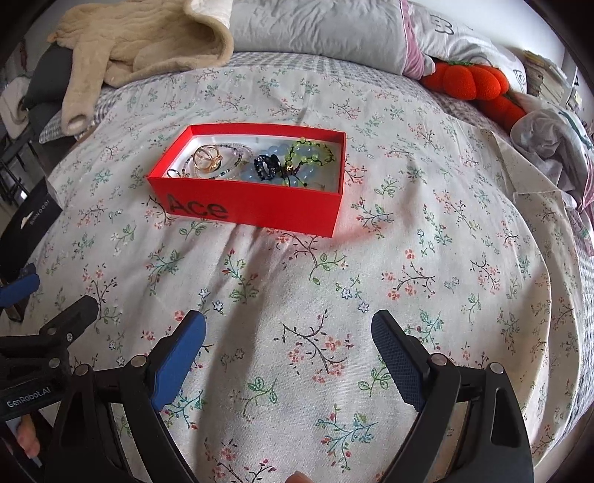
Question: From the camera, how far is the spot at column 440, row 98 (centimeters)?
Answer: ~48.5 cm

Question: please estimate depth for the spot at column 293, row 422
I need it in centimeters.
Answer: ~12.1 cm

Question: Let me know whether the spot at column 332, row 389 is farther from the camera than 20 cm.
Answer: no

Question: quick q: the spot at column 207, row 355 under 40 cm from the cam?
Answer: yes

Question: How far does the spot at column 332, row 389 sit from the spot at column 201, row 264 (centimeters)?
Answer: ~15.0 cm

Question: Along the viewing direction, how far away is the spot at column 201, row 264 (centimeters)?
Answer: ~19.5 cm

